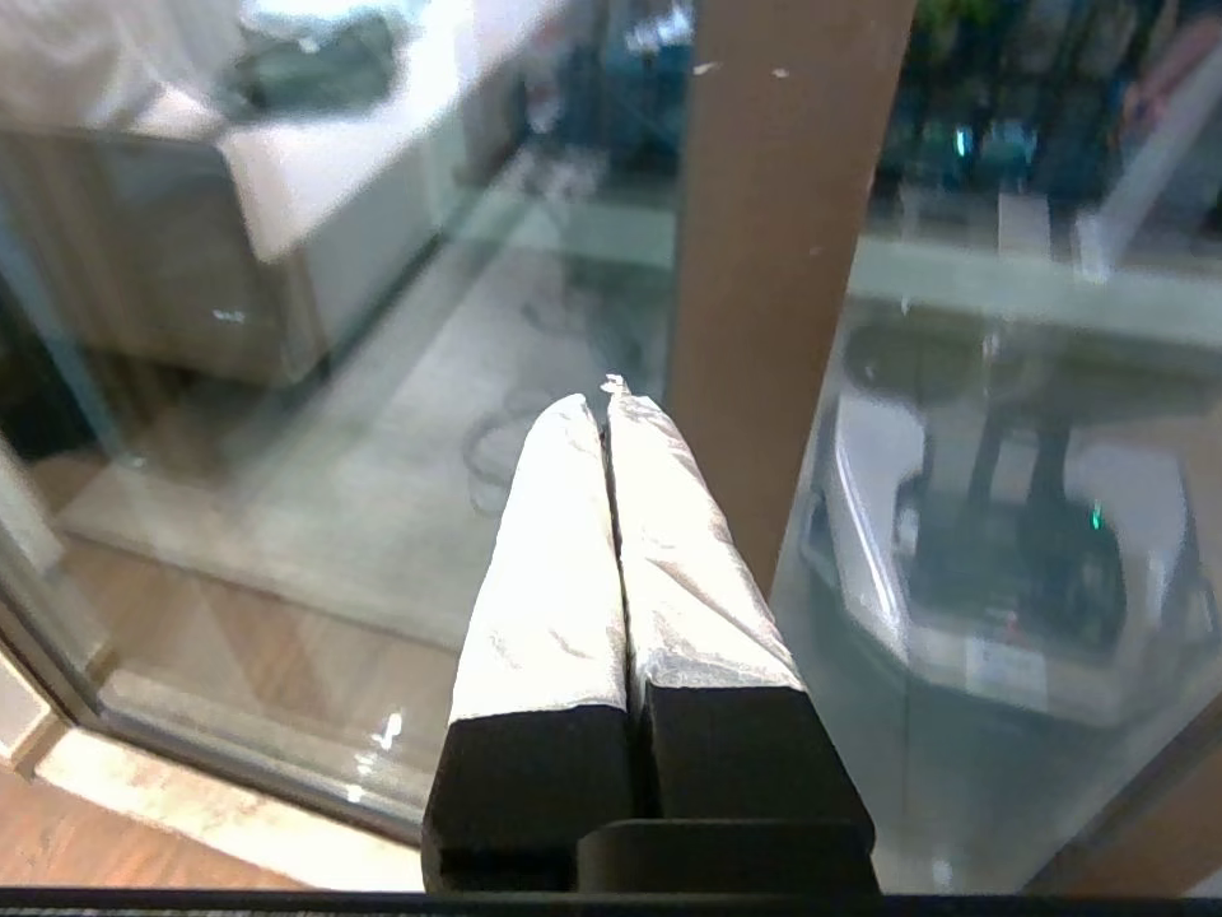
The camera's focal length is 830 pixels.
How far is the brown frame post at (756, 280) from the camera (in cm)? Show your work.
True size ≈ 7.4 cm
Opposite edges: (676, 266), (844, 297)
Size in the image = √((844 - 676)² + (297 - 266)²) = 171 px
Depth = focal length · true size / size in the image = 830 · 7.4 / 171 = 35.9 cm
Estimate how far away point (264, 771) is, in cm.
119.9
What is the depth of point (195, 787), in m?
1.222
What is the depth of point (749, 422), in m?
0.430
